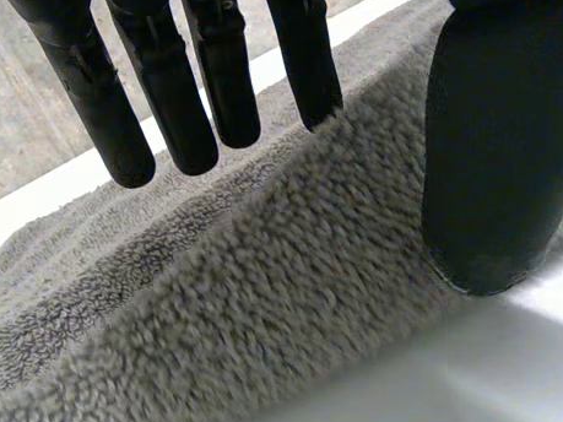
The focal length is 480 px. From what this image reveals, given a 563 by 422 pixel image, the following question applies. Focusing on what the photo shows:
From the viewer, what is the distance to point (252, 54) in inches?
29.55

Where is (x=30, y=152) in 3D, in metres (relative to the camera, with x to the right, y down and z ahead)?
(-0.316, -0.073, 0.610)

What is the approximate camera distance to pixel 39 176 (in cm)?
61.9

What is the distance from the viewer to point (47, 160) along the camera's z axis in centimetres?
62.1

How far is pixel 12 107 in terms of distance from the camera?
0.592m

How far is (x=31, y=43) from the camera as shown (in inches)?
23.31

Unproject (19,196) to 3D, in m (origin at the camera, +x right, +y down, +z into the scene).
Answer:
(-0.309, -0.017, 0.572)

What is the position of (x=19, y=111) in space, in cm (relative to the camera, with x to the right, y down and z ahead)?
(-32.3, -12.3, 59.7)

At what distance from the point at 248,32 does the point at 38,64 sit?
0.302 metres

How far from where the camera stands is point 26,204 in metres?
0.533

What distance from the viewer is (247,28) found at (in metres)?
0.741

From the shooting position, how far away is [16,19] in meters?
0.579

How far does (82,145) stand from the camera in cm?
64.1
